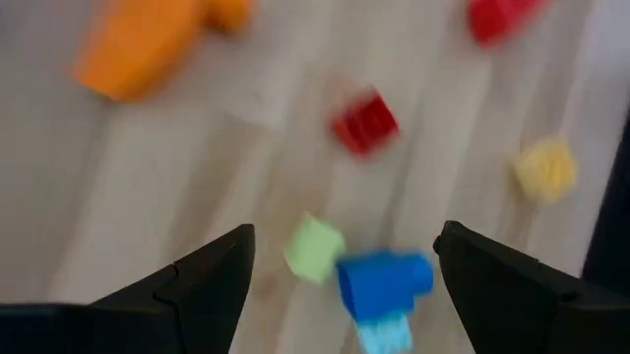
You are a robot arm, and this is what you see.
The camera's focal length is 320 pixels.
From the viewpoint of this photo, the spot at pixel [270, 206] is 20.7 cm away.
From the lens, the spot at pixel [321, 180] is about 21.4 cm away.
Comparing how far the spot at pixel [187, 190] and the spot at pixel [596, 173] are from the camera, the farther is the spot at pixel [596, 173].
